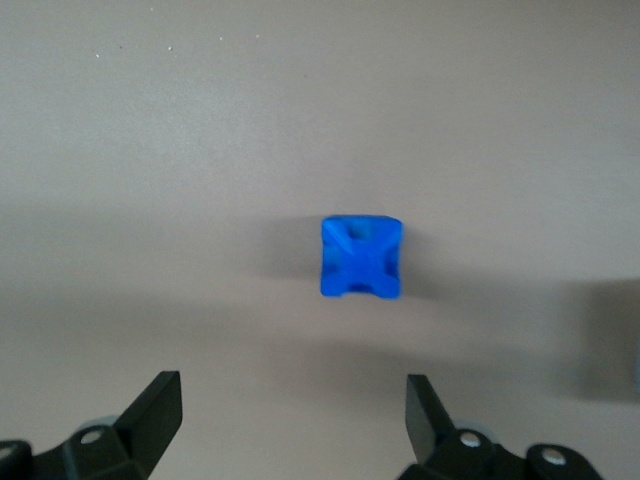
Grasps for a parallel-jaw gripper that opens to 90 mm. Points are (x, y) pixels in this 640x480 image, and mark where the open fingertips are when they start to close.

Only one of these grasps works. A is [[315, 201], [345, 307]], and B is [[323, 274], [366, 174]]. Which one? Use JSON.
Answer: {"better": "A", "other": "finger_hits_object"}

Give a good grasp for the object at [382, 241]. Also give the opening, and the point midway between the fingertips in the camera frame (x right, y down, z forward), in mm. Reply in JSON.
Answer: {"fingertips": [[305, 253], [414, 254]], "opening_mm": 67, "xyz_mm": [22, 8, 241]}

